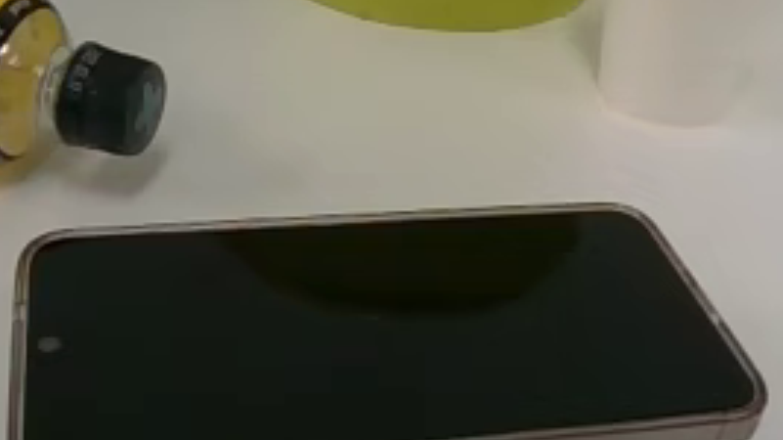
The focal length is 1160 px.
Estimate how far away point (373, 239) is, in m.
0.290
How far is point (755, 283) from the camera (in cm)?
35.4
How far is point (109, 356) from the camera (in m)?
0.245
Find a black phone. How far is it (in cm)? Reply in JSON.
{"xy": [115, 368], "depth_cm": 24.3}
